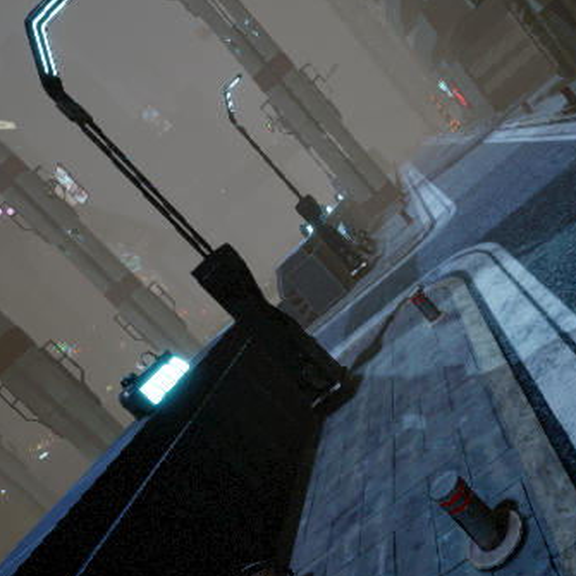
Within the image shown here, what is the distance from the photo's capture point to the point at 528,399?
184 inches

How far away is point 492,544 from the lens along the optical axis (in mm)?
3447

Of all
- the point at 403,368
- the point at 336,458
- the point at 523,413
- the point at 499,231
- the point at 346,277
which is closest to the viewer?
the point at 523,413

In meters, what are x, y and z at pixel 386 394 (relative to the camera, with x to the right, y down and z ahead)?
(1.39, 1.49, 7.48)

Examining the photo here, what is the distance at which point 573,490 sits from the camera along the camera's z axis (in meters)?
3.36

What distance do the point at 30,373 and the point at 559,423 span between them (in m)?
24.8

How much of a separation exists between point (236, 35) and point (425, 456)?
29685mm

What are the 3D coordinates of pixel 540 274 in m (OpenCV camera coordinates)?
(3.30, -0.17, 6.70)

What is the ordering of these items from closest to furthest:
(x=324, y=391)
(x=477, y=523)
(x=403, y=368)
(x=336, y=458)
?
(x=477, y=523) < (x=336, y=458) < (x=403, y=368) < (x=324, y=391)

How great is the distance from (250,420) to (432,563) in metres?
3.99

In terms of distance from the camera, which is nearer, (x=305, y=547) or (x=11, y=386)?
(x=305, y=547)

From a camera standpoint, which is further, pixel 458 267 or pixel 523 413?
pixel 458 267

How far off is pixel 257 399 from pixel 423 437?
312 cm

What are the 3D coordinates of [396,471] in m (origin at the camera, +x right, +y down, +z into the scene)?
(1.13, 1.89, 5.49)

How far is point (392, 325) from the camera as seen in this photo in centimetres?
1005

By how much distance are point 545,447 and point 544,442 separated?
70 millimetres

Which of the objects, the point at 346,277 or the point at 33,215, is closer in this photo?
the point at 346,277

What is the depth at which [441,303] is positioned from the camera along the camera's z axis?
29.3 feet

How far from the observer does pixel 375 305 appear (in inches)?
495

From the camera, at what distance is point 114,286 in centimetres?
3534

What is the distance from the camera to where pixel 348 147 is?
30863 mm

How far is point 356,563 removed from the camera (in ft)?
15.6

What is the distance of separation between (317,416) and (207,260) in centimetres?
308
